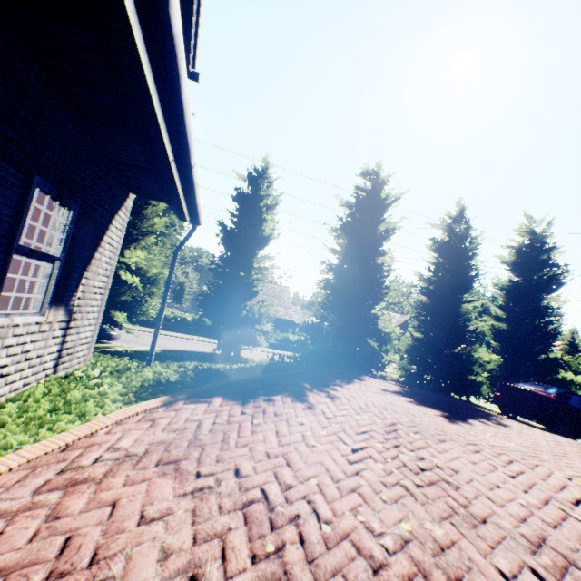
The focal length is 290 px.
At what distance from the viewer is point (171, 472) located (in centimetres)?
261

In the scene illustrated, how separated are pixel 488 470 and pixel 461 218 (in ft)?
49.9

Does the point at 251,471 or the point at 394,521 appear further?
the point at 251,471

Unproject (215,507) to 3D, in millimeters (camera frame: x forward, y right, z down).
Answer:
(2277, -587, 1704)

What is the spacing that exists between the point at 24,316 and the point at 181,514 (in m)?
3.01

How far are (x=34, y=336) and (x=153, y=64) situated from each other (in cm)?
351

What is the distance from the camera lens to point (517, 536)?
101 inches

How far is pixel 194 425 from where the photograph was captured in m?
3.64

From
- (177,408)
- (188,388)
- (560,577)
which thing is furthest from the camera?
(188,388)

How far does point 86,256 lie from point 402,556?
529 cm

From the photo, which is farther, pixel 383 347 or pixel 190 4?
pixel 383 347

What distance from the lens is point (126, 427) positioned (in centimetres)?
329

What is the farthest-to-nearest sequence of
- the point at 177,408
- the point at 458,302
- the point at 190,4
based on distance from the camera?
the point at 458,302 > the point at 190,4 > the point at 177,408

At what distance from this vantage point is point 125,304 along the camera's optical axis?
12.3 meters

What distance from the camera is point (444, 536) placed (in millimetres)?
2430

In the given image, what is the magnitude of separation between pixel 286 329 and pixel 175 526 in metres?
32.4

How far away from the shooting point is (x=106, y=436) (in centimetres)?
303

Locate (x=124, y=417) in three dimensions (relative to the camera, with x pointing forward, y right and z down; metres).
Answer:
(3.45, -1.97, 1.50)

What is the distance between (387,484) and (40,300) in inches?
185

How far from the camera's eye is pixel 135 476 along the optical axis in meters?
2.48

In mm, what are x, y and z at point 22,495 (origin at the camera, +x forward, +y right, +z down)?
(2059, -1901, 1451)

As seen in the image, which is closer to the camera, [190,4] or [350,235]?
[190,4]

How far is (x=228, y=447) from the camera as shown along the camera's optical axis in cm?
324
